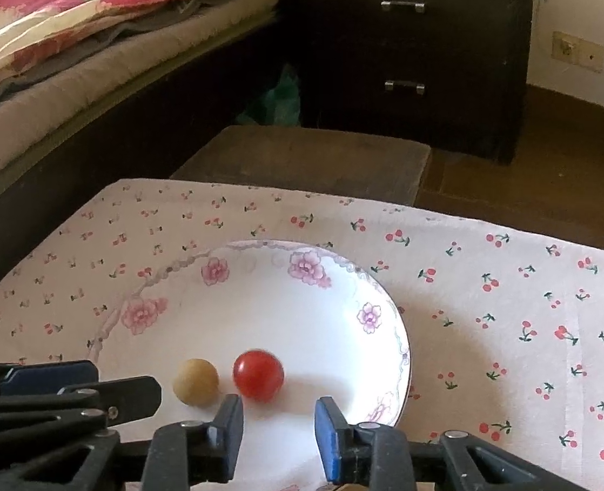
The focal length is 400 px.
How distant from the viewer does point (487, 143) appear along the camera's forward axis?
87.8 cm

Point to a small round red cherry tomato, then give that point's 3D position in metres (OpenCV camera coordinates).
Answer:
[257, 375], at (-0.023, 0.068, 0.203)

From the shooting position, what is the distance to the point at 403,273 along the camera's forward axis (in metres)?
0.286

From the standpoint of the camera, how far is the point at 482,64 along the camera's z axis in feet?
2.501

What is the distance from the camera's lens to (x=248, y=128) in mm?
531

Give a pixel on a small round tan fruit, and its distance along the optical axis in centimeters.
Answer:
(195, 380), 20.8 centimeters

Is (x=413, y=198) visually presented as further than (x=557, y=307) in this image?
Yes

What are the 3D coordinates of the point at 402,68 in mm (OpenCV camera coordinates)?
(231, -411, 845)

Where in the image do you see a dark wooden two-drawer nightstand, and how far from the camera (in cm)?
[408, 45], 80.3 cm

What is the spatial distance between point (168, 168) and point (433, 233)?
446mm

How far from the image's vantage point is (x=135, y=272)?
319 millimetres

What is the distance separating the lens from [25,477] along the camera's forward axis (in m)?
0.055

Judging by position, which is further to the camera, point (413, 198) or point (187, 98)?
point (187, 98)

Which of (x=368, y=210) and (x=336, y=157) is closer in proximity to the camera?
(x=368, y=210)

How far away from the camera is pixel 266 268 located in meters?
0.274

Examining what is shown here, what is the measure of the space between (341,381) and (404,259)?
118 mm

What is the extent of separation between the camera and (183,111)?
2.040 feet

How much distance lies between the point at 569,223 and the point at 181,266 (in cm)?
82.3

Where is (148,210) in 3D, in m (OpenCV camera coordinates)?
(-0.155, -0.040, 0.390)

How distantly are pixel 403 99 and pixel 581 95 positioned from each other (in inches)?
26.02
